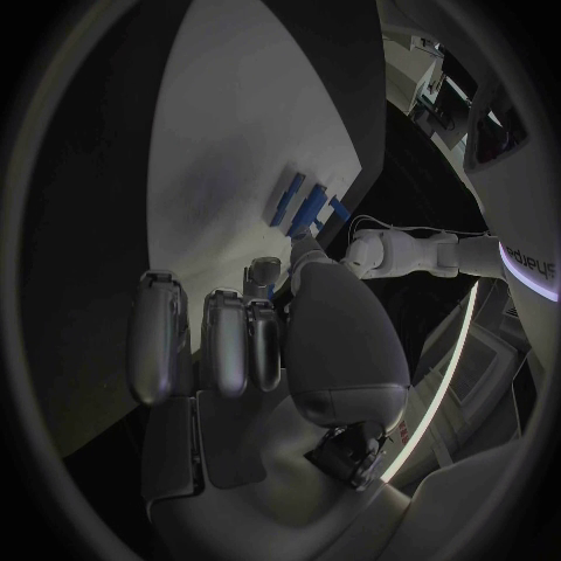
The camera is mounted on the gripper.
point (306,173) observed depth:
16.7 centimetres
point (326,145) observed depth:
15.4 centimetres
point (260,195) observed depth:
14.0 centimetres
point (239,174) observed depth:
10.5 centimetres
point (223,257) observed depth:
16.3 centimetres
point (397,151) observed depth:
92.3 centimetres
